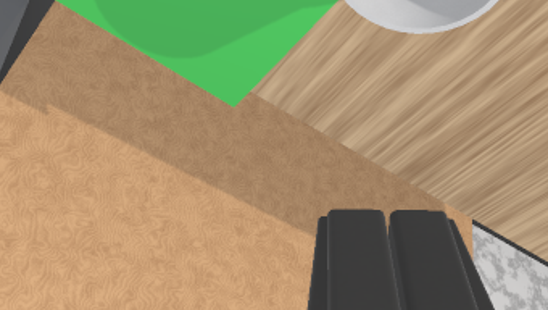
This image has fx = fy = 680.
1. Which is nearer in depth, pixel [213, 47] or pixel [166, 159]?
Pixel [213, 47].
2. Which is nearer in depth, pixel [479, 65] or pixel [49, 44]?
Pixel [479, 65].
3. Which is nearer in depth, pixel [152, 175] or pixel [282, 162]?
Pixel [152, 175].
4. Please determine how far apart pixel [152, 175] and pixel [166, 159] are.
Approx. 3.2 centimeters.
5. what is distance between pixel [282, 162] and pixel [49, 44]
Approx. 31.7 centimeters.
